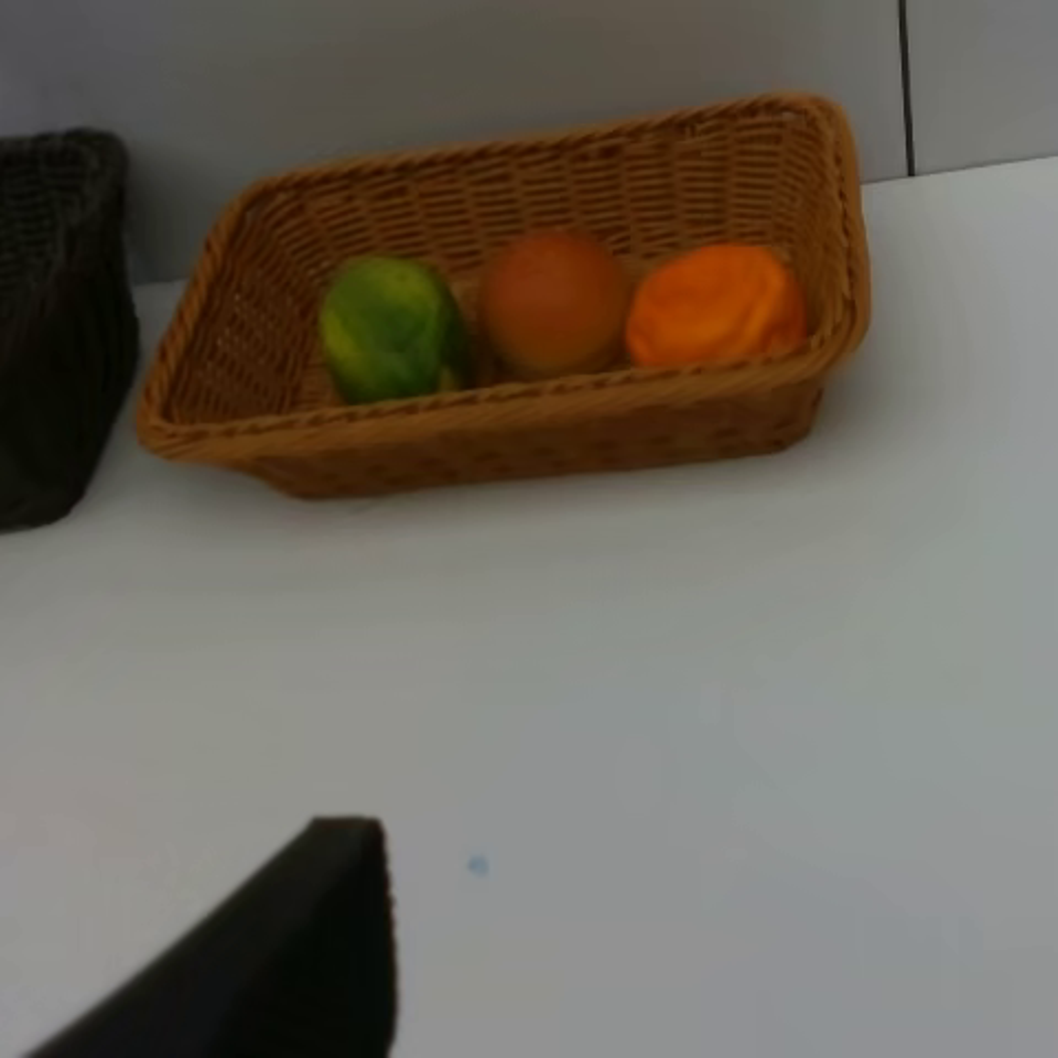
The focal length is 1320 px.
If a camera's view just spans the fruit at column 724, row 303, would the tan basket at column 752, row 170 at that same distance fit inside it too?
Answer: No.
Seen through the back of a slide of this image, which side holds the fruit at column 724, row 303, left or right?
Answer: Left.
